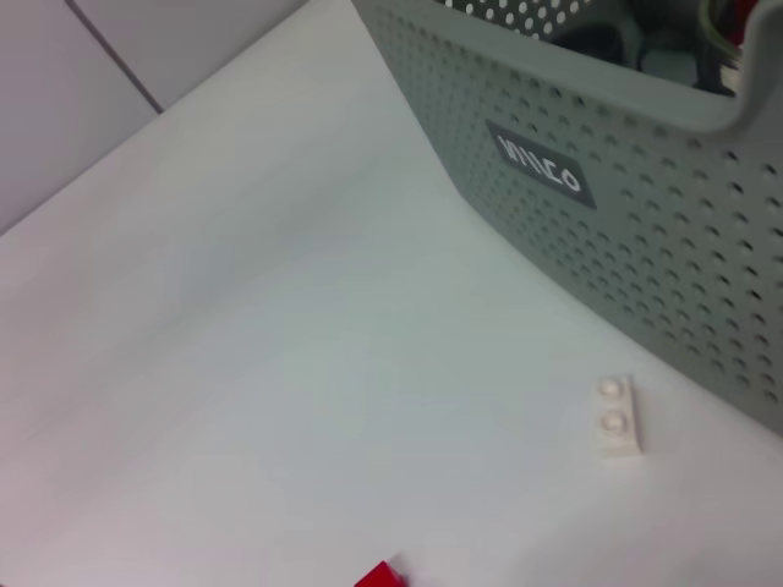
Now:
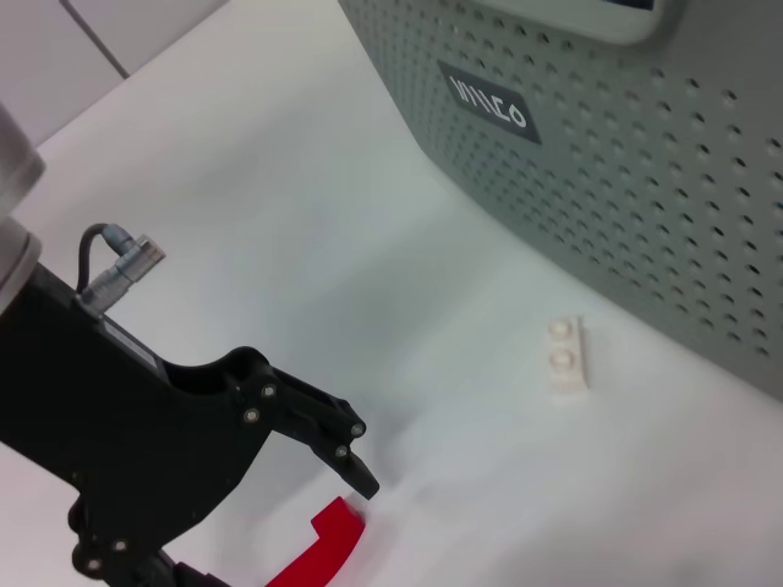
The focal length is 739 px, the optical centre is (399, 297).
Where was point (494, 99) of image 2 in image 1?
[546, 162]
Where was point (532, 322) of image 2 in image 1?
[580, 379]
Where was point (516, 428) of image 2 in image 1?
[566, 493]
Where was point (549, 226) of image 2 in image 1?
[599, 284]
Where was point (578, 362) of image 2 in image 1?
[631, 425]
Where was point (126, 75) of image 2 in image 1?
[160, 109]
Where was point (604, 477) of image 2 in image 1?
[661, 550]
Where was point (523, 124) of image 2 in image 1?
[576, 188]
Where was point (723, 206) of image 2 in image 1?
out of view
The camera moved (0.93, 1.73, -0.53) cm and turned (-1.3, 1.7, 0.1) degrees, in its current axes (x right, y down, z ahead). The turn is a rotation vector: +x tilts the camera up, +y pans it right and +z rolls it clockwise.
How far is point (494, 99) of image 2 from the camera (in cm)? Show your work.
In image 1: (546, 162)
Lens distortion: small
Without the rotation = (546, 162) rotated by (1.3, -1.7, -0.1) degrees = (524, 145)
Parallax in y = 145 − 99 = 46 px
Pixels from centre = 145 − 297 = -152 px
Depth = (focal length × move down − pixels from centre × move ahead) / parallax = (739 × 1.73 − (-152) × (-0.53)) / 46 = (1278.47 − 80.56) / 46 = 1197.91 / 46 = 26.0 cm
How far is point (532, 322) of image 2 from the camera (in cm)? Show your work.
In image 1: (580, 379)
Lens distortion: small
Without the rotation = (580, 379) rotated by (1.3, -1.7, -0.1) degrees = (557, 361)
Parallax in y = 361 − 322 = 39 px
Pixels from centre = 361 − 297 = 64 px
Depth = (focal length × move down − pixels from centre × move ahead) / parallax = (739 × 1.73 − 64 × (-0.53)) / 39 = (1278.47 − (-33.92)) / 39 = 1312.39 / 39 = 33.7 cm
